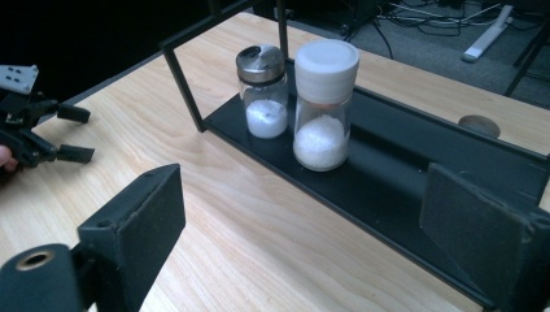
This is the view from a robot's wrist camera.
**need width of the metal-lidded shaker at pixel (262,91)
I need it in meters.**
0.056

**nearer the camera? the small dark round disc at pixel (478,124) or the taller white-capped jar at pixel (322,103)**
taller white-capped jar

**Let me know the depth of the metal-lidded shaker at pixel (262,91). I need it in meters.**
0.313

